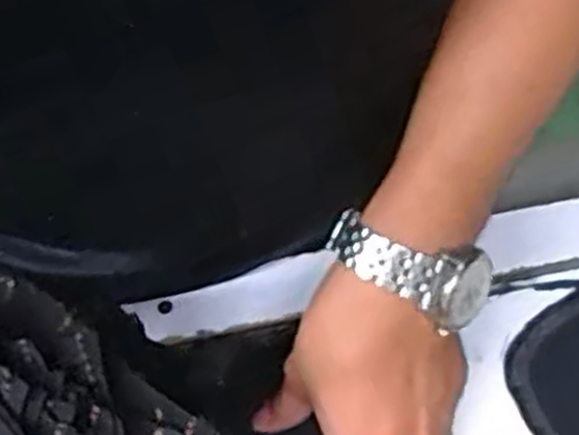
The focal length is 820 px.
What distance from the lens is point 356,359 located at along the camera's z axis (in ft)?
1.181

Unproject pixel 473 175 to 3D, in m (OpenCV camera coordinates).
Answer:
(0.078, -0.018, 0.347)

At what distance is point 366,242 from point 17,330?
14.5 cm

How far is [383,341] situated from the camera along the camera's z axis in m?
0.357

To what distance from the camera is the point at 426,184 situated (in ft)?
1.131

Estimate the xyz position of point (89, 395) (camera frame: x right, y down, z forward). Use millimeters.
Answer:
(-74, 68, 323)

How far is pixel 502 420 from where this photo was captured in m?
0.445

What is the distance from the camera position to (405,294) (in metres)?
0.349

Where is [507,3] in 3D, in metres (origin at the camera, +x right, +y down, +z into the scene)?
(0.087, -0.085, 0.327)

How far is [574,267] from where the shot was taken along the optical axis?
0.463 m

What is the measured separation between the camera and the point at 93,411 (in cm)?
32.0

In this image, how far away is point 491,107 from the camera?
335mm

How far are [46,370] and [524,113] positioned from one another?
215 millimetres

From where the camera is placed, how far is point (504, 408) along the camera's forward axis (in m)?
0.448

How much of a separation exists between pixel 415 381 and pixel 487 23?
15.9 cm
